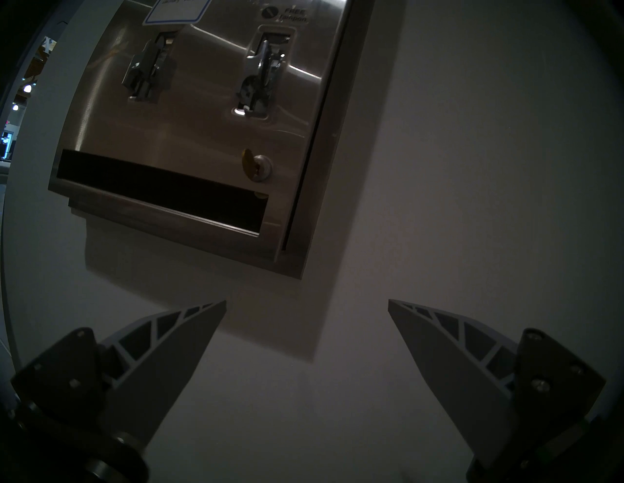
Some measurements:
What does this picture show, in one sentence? A shiny metal dispenser with two coin mechanisms, a lock and a dark slot is mounted on a plain pale wall, with a gripper's two dark fingers in front of it.
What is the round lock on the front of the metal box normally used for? It keeps the box shut so that only someone with the key can open it.
What is the depth value of the round lock located at [260, 167]? No need to be exact. 0.20 metres.
